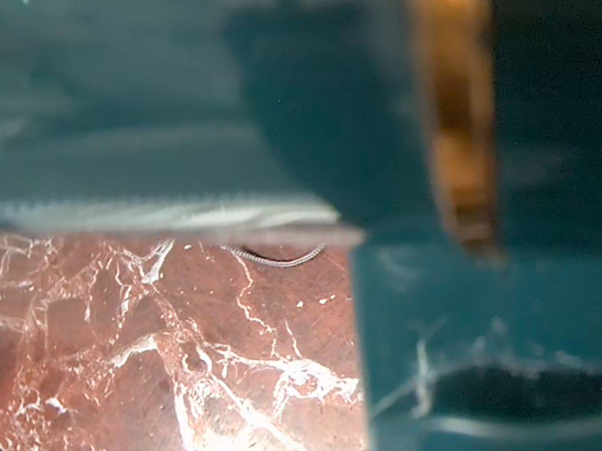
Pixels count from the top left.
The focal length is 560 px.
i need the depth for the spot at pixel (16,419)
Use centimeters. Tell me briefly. 44.9 cm from the camera.
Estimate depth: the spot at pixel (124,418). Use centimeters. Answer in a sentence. The camera is 41.9 cm from the spot at pixel (124,418).
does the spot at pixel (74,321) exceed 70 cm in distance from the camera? No.
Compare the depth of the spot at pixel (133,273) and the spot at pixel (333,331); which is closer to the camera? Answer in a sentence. The spot at pixel (333,331) is the nearer one.
